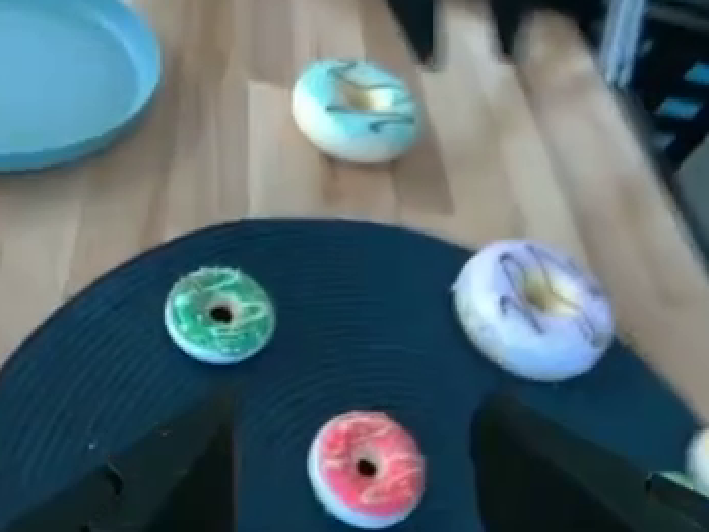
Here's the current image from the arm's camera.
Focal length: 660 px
The red mini at (362, 468) has a depth from the camera of 279 millimetres.
Pixel (206, 126) is at a depth of 409 millimetres.
As for pixel (78, 376) and pixel (303, 3), the farther away is pixel (303, 3).
Along the camera's viewing axis, pixel (149, 183) is 364 millimetres out.
